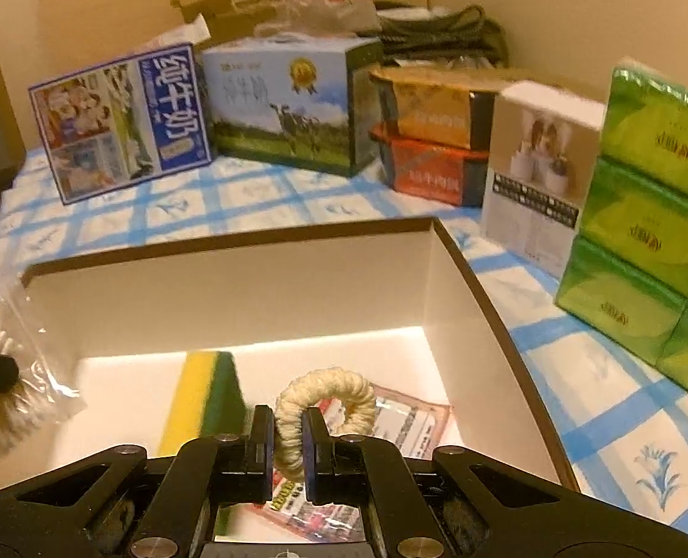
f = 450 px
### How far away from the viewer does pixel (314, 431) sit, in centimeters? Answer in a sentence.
The depth of pixel (314, 431) is 10.6cm.

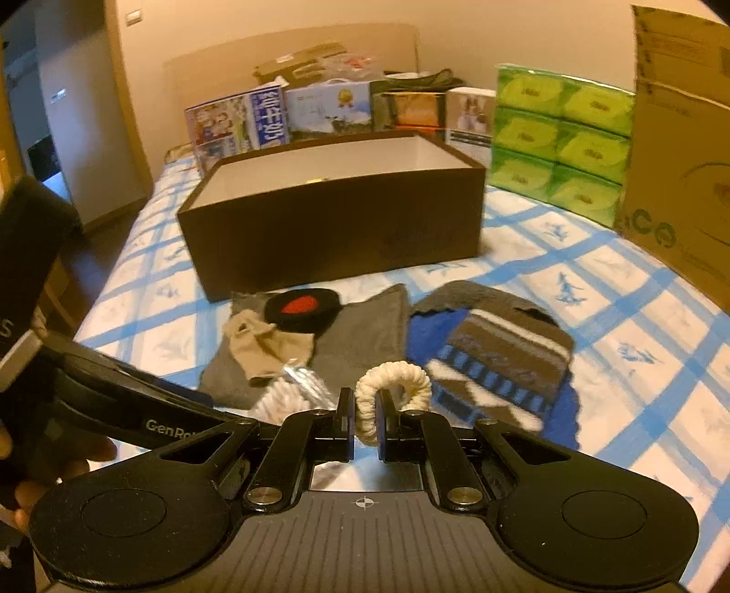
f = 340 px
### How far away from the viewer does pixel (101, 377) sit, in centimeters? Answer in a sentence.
The depth of pixel (101, 377) is 11.0cm.

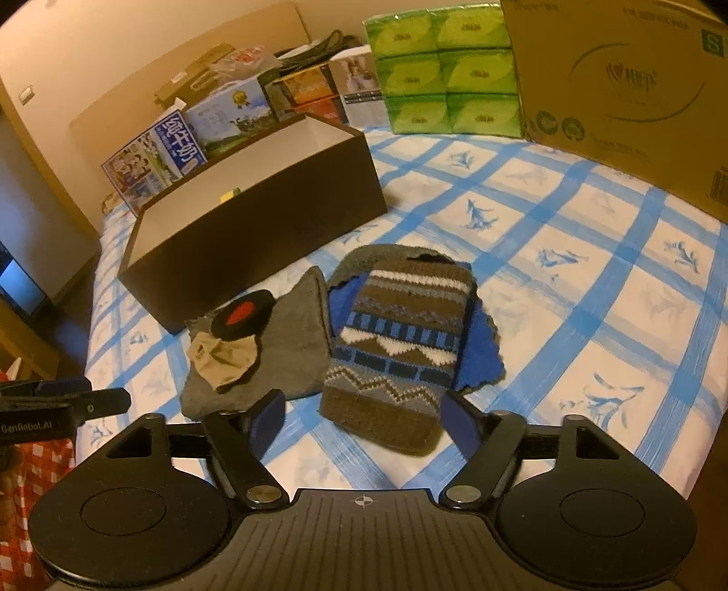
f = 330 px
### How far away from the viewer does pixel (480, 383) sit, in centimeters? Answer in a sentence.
The depth of pixel (480, 383) is 25.0cm.

